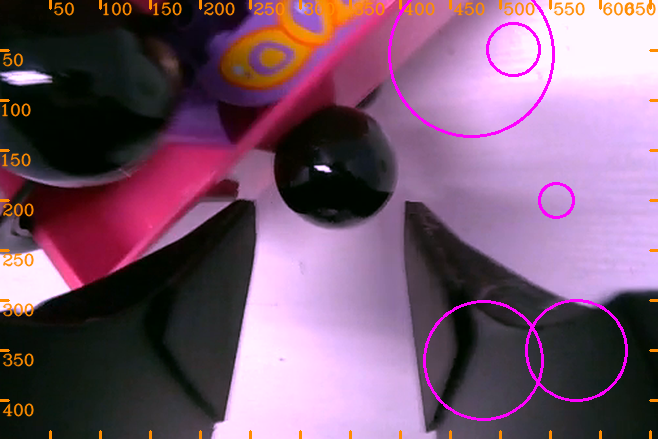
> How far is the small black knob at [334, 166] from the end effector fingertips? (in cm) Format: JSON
{"value_cm": 3.3}
